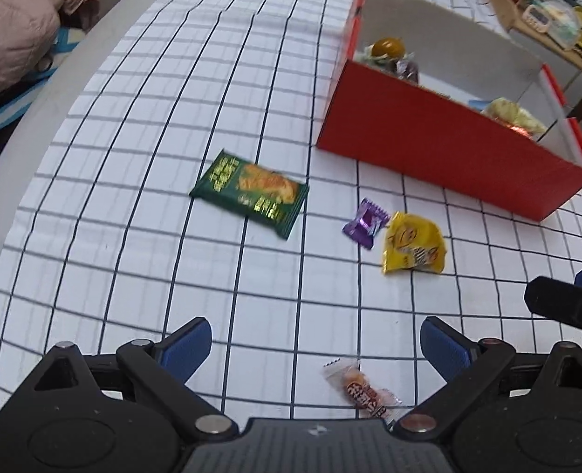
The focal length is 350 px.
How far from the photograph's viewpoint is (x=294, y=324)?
0.247 metres

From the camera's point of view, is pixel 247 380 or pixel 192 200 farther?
pixel 192 200

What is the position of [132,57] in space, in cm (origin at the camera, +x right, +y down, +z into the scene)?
(-19.6, -21.6, 35.3)

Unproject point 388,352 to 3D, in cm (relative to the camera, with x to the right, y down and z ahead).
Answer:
(7.3, 8.8, 24.8)

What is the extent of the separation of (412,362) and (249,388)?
12.5 cm

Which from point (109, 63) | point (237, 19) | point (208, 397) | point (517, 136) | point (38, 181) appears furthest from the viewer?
point (237, 19)

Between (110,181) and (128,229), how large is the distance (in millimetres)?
53

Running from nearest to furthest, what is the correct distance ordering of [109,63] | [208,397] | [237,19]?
1. [208,397]
2. [109,63]
3. [237,19]

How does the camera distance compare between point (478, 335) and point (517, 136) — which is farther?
point (478, 335)

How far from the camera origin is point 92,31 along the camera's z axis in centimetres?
37.2

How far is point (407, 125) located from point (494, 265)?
16.3 cm

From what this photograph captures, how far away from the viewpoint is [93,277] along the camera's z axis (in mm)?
236

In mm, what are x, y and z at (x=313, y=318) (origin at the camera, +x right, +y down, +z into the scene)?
(16, 60, 251)

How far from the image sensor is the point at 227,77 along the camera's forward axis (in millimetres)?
355

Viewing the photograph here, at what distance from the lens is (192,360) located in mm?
118

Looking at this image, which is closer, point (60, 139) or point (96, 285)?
point (96, 285)

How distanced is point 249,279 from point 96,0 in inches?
39.63

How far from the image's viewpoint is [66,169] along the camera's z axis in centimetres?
27.2

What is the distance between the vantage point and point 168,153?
0.297m

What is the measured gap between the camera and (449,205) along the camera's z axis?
1.059 feet

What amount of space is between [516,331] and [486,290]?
0.052 m

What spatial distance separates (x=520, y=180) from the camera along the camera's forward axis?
28.5 cm

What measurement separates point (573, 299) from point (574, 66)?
983mm
